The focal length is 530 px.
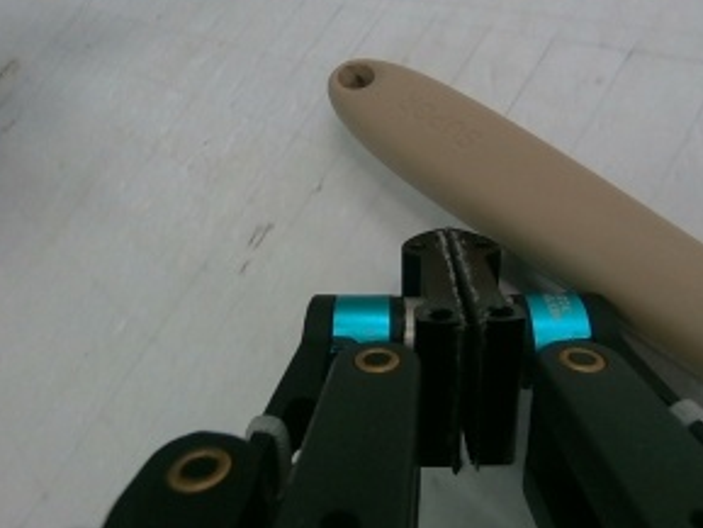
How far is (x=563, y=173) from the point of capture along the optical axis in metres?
0.09

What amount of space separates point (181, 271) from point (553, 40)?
0.12 metres

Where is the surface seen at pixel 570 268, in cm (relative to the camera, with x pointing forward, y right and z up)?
(8.2, 3.5, -0.1)

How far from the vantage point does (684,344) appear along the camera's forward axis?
71mm

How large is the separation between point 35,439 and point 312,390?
12.4cm

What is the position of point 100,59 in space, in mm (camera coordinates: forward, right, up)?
(244, -112, 92)

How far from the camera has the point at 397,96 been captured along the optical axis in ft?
0.37

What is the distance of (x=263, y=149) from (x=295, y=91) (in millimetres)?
22

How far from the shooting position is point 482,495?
93 mm

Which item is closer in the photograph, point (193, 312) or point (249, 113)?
point (193, 312)

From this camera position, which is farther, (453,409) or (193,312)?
(193,312)

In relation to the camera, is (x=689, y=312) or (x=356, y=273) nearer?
(x=689, y=312)

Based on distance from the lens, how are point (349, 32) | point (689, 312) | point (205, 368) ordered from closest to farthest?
point (689, 312) → point (205, 368) → point (349, 32)

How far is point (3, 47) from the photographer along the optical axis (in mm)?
312

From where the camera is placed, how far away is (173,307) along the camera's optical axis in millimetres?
152

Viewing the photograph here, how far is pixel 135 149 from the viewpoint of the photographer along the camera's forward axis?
19.8 centimetres

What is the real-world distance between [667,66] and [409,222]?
0.215ft

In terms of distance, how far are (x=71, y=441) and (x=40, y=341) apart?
4.2cm

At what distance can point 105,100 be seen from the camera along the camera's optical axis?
0.23 metres

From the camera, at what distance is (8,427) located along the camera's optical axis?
167mm

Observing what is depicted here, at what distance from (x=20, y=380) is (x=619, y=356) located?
0.18 m

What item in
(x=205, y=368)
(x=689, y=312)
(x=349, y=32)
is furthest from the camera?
(x=349, y=32)

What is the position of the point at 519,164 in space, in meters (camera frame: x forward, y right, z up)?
(0.091, 0.030, 0.018)
